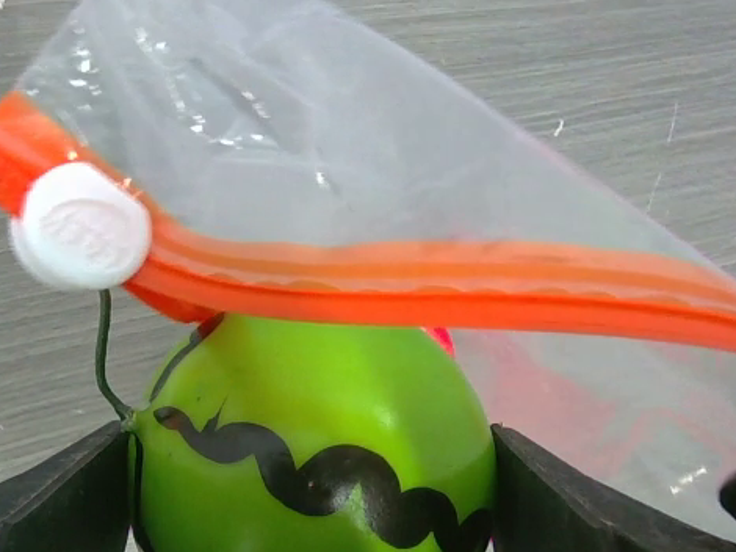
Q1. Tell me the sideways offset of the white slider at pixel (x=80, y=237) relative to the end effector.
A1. Left 0.027 m

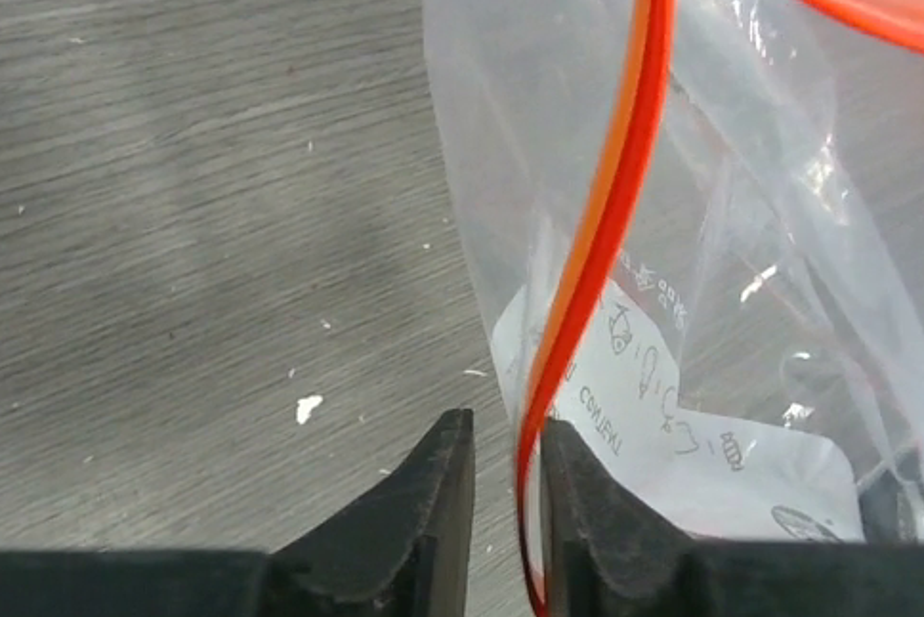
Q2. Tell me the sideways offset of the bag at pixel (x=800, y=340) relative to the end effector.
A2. Right 0.152 m

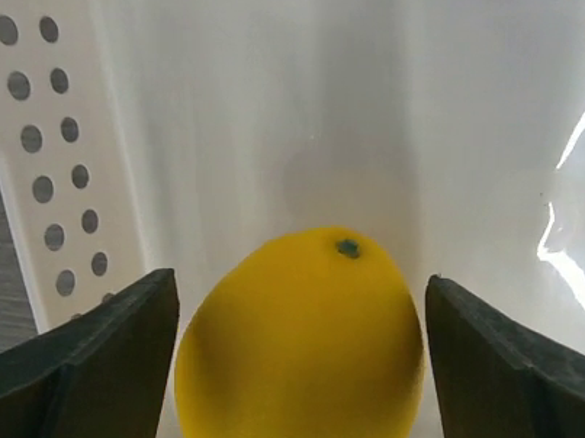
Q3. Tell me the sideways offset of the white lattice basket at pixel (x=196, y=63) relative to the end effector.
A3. Left 0.033 m

